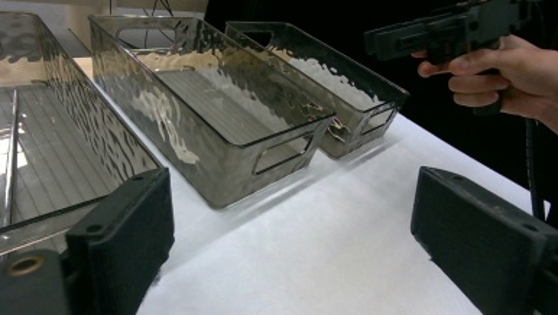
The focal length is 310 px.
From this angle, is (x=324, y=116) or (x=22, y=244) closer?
(x=22, y=244)

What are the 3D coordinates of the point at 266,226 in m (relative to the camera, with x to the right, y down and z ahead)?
(-0.011, 0.063, 0.287)

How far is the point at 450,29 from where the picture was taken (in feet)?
0.853

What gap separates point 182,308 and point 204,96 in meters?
0.294

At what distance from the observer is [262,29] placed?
1.757 feet

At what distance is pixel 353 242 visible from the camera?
1.004 ft

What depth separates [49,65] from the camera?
12.26 inches

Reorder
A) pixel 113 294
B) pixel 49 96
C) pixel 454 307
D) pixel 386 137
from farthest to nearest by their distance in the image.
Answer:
pixel 386 137 > pixel 49 96 > pixel 454 307 > pixel 113 294

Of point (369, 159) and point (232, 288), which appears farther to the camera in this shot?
point (369, 159)

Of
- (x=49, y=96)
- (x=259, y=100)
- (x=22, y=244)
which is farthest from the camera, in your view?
(x=259, y=100)

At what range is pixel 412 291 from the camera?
28.2 centimetres

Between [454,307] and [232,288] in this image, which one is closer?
[232,288]

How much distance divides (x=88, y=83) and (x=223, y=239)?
16.6 centimetres

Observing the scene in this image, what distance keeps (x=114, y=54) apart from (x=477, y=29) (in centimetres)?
33.9

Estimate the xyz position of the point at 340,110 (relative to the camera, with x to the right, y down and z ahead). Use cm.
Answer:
(7.3, -5.6, 37.9)

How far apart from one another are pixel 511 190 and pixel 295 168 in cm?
37.6

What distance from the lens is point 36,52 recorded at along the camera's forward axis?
1.045 feet

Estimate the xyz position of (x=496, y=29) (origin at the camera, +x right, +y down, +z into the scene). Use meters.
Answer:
(0.182, -0.107, 0.268)

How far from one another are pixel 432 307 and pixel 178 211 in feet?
0.778

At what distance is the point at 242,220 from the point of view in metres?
0.283

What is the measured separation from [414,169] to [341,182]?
0.479ft

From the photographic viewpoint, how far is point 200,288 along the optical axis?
221mm

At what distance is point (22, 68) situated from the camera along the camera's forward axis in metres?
0.320
